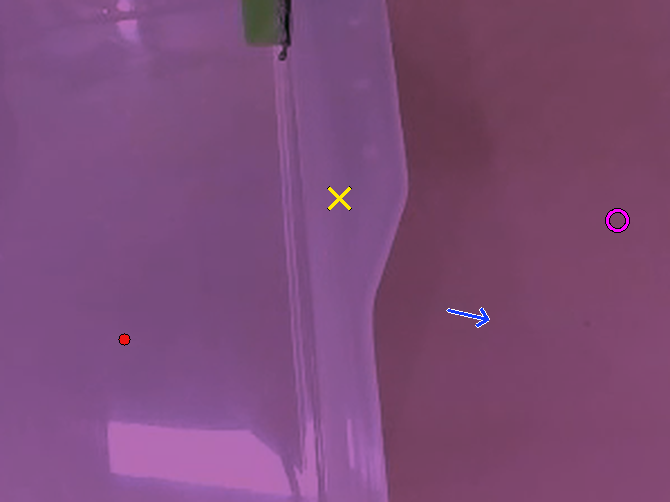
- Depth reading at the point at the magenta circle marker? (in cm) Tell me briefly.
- 19.8 cm or so.
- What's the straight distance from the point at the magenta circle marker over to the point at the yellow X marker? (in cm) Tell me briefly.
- Close to 11.4 cm.
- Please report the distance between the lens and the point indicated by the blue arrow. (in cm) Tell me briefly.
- Looks like 19.1 cm.
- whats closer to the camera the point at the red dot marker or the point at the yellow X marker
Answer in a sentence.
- That would be the point at the yellow X marker.
